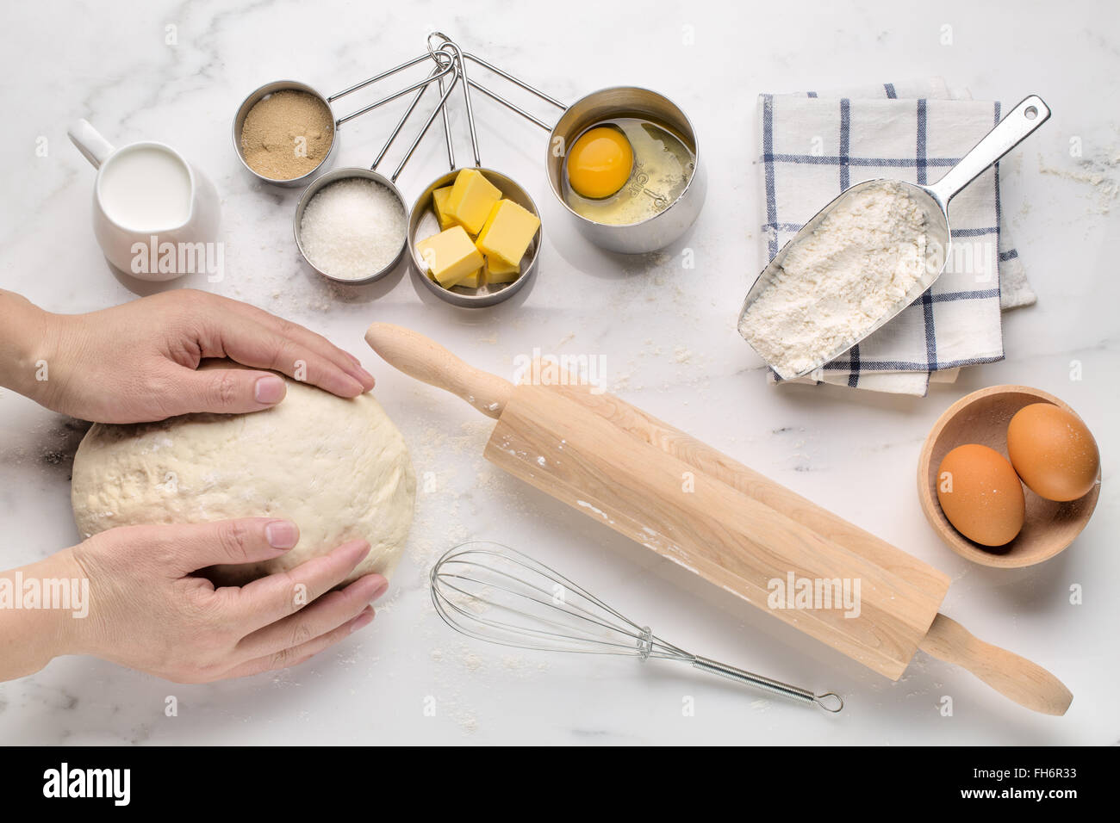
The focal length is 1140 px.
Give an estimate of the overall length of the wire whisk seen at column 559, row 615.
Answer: 24.7 centimeters
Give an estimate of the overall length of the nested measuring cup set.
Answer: 26.7 centimeters
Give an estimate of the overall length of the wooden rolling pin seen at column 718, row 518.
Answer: 41.4 centimeters
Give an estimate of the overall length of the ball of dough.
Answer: 17.4 centimeters
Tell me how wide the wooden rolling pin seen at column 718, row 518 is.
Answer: 6.1 centimeters
